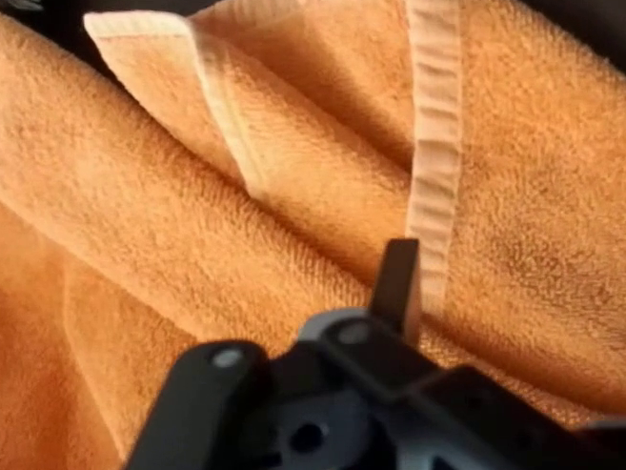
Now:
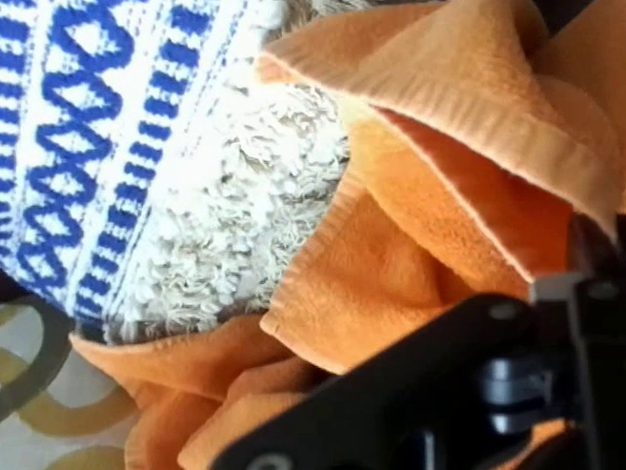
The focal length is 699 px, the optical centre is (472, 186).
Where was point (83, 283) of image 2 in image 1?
out of view
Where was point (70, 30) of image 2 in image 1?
out of view
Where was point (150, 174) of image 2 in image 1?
out of view
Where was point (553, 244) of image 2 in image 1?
moved
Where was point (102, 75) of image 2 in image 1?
out of view
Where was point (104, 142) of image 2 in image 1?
out of view
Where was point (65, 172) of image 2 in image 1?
out of view
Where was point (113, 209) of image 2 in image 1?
out of view
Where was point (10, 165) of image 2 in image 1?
out of view
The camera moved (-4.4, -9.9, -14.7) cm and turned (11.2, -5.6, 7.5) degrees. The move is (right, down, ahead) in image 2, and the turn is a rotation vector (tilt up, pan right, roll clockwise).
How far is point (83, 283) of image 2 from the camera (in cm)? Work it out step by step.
In image 1: out of view, so can't triangulate
Estimated depth: about 47.4 cm
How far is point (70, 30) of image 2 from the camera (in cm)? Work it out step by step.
In image 1: out of view, so can't triangulate
Estimated depth: about 33.6 cm
